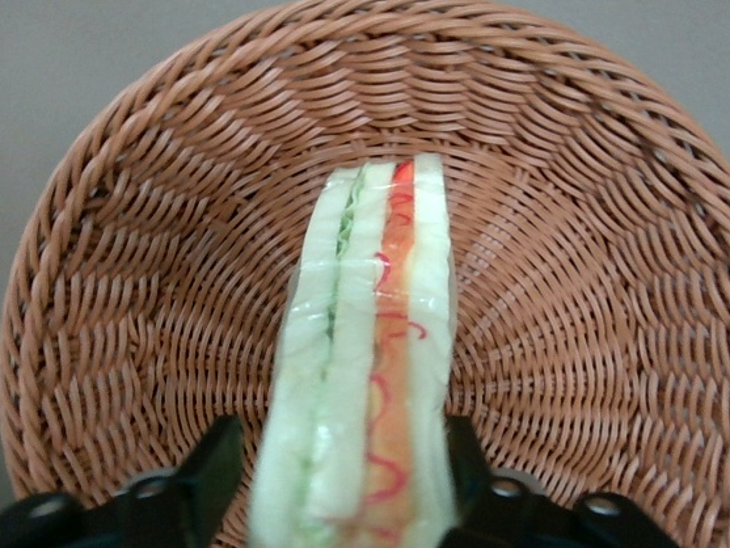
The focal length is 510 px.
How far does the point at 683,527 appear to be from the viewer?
0.646 feet

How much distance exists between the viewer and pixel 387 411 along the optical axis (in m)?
0.14

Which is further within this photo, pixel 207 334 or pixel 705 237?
pixel 207 334

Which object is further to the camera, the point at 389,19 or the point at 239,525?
the point at 239,525

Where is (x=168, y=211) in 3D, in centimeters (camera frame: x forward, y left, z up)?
(21.3, 8.1, 2.6)

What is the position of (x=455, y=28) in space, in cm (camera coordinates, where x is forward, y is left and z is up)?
(16.7, -3.0, 8.2)

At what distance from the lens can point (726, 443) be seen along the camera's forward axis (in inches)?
7.44

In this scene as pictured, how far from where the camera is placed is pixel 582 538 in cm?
9.9

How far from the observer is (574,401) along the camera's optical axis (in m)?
0.22

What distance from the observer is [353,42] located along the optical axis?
0.575 feet

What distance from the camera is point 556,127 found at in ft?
0.62

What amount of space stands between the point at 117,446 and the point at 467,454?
0.17m

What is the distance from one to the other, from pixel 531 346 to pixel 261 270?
12.6cm

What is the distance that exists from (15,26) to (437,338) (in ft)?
0.77

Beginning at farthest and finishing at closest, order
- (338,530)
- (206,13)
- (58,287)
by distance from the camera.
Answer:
(206,13) > (58,287) > (338,530)

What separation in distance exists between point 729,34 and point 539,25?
11.5 cm

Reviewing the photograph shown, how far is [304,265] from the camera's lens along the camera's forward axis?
0.17 m

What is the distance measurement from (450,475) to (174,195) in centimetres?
15.2

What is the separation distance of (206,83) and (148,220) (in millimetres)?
64

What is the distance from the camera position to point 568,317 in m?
0.22

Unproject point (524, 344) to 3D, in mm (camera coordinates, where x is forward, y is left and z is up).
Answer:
(224, -71, -31)

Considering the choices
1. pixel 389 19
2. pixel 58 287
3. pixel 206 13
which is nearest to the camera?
pixel 389 19

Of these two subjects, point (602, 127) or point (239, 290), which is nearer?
point (602, 127)
